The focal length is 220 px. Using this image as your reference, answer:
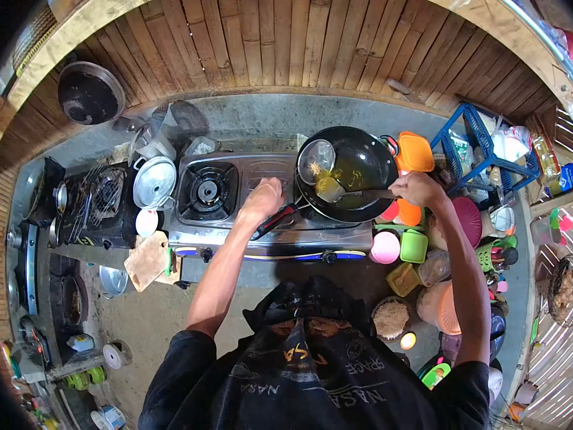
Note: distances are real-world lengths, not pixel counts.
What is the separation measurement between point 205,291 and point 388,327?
0.677m

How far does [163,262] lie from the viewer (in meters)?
0.740

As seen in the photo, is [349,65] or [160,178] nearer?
[349,65]

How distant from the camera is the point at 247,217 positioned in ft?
1.314

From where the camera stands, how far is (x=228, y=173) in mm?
732

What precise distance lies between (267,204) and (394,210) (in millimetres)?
545

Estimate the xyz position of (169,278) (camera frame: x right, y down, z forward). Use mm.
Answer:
(-452, 236, 731)

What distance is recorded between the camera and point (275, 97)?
65.7 centimetres

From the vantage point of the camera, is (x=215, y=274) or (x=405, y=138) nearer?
(x=215, y=274)

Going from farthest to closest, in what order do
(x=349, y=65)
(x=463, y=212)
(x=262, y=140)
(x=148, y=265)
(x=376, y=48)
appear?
(x=262, y=140)
(x=148, y=265)
(x=463, y=212)
(x=349, y=65)
(x=376, y=48)

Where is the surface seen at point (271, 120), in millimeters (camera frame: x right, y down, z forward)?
(-62, -358, 776)

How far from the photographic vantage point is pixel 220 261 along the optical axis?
38.2cm

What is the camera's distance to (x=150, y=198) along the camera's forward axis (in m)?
0.727

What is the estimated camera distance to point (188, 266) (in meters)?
0.773

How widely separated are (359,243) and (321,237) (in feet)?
0.434

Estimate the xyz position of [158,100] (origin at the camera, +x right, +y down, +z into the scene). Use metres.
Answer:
(-0.467, -0.414, 0.617)

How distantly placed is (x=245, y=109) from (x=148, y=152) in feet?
1.336

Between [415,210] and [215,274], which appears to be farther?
[415,210]

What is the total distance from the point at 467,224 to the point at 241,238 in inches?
31.29

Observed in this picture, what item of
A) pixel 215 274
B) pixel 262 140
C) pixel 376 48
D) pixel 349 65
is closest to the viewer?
pixel 215 274

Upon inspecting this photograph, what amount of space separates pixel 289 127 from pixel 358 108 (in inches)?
10.88

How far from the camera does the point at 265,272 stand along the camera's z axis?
76.9 centimetres

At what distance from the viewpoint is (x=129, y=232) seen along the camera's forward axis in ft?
2.382
